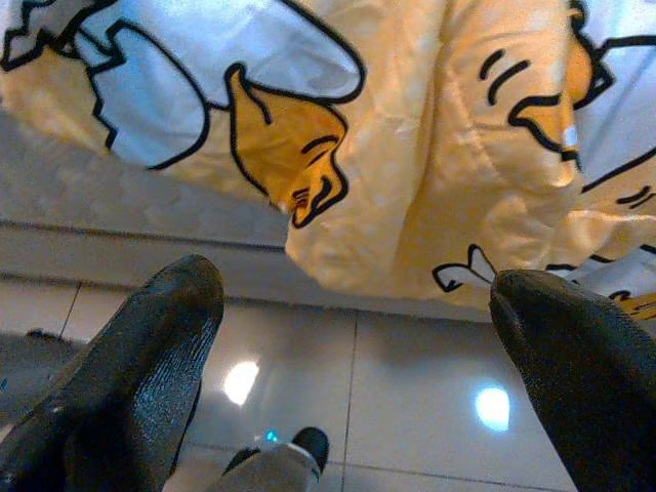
I want to know how far the point at [74, 121] is from the camera. In millimetres, please. Tell me briefly.
331 millimeters from the camera.
From where this photo was taken, how far away is the point at [337, 208]? In millimetres, please. Tell me briefly.
Estimated at 307 millimeters.
From the camera, how far is the point at [357, 60]? In millimetres, please. Tell me briefly.
Maybe 272 millimeters.
